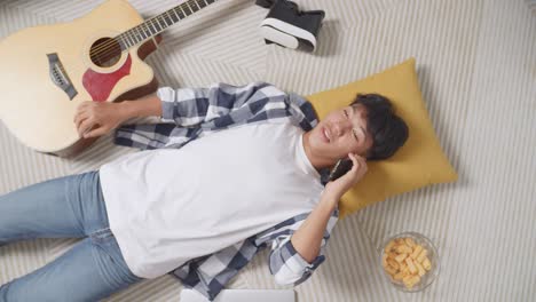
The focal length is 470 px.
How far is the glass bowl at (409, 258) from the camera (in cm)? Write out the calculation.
Edge pixels: (409, 232), (409, 292)
Physical size ≈ 18.8 cm
Size in the image = 292 - 232 = 60 px
Depth = focal length × physical size / size in the image = 470 × 18.8 / 60 = 147.3 cm
